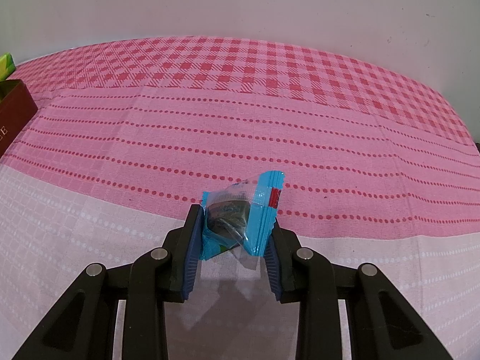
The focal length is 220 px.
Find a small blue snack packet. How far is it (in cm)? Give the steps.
Pixel: (240, 214)
Edge pixels: (204, 214), (276, 216)
Size in pixels = sqrt((276 - 204)**2 + (216 - 214)**2) = 72 px
True size ~ 3.6 cm
Distance from the camera = focal length * true size / size in pixels = 220 * 3.6 / 72 = 11.0 cm
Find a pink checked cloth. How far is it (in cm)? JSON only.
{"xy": [139, 126], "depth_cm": 17.5}
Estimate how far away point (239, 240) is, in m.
0.096
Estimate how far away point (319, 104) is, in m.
0.197
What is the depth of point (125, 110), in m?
0.191
